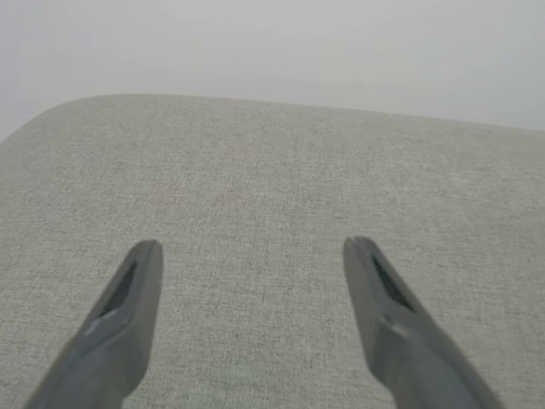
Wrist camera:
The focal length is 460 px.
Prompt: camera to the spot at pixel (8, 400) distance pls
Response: 7.7 inches

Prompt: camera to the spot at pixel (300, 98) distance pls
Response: 23.5 inches

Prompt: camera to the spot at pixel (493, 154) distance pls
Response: 13.8 inches

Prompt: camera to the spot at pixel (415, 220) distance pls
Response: 11.4 inches

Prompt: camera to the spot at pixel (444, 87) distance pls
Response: 22.6 inches

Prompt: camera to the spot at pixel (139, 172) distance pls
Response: 13.0 inches

